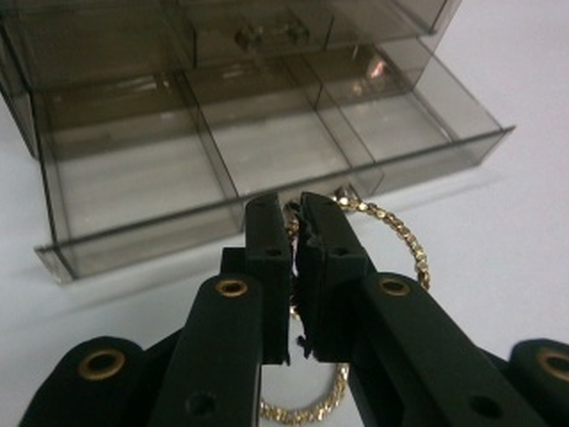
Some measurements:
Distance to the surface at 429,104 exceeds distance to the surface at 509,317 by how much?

Roughly 6.9 centimeters.

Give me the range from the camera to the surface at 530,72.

30.5 centimeters from the camera.

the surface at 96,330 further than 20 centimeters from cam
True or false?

false

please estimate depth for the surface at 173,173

19.0 centimeters or so.

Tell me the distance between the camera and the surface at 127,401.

I'd say 5.0 centimeters.

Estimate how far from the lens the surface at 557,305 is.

Looks like 19.0 centimeters.

